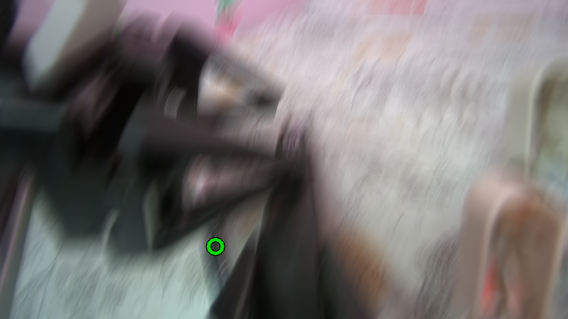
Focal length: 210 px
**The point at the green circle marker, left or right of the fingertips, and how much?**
5.0 cm left

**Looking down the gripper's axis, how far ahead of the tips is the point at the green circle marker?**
3.3 cm

